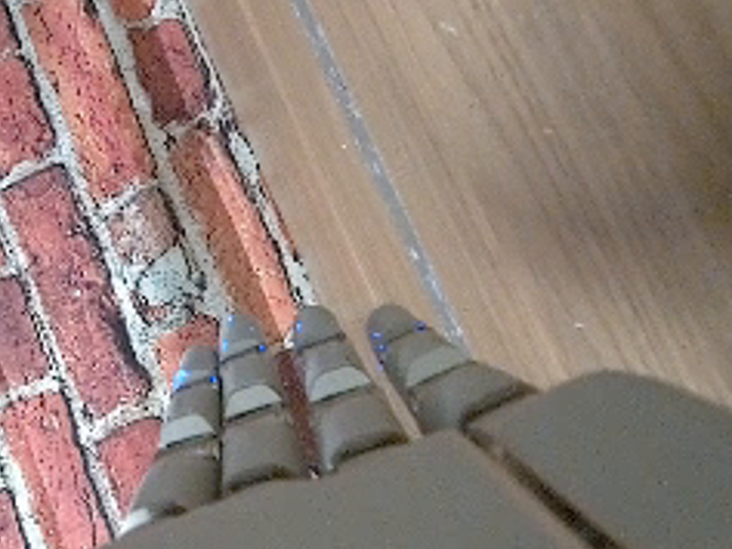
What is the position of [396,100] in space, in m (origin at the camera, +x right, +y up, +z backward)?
(0.007, 0.056, -0.261)

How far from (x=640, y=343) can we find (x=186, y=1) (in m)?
0.48

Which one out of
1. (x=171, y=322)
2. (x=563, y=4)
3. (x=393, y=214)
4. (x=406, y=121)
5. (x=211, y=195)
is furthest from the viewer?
(x=211, y=195)

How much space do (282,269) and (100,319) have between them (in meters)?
0.15

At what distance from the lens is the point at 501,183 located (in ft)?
0.72

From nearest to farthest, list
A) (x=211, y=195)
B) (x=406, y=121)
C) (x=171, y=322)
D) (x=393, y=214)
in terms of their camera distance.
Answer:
1. (x=406, y=121)
2. (x=393, y=214)
3. (x=171, y=322)
4. (x=211, y=195)

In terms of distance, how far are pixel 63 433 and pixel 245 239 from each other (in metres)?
0.21

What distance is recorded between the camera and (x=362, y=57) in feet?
0.89

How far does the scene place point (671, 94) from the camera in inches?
5.88

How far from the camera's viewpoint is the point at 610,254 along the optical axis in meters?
0.19

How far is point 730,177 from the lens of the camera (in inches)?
5.71

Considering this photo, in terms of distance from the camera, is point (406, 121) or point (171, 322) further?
point (171, 322)

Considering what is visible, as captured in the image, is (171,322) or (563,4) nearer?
(563,4)

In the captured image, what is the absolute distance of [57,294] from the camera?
50.0 centimetres

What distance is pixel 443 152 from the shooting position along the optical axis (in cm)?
24.5

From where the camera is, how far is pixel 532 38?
0.18 m

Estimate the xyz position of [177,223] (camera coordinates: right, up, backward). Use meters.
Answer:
(-0.148, 0.038, -0.528)

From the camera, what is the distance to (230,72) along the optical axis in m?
0.52

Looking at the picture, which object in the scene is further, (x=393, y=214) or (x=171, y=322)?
(x=171, y=322)

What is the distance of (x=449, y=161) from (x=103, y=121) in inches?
14.84

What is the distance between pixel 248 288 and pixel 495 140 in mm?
368

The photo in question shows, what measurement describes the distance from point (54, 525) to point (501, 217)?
420mm

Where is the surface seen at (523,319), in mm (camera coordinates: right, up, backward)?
(45, -14, -240)
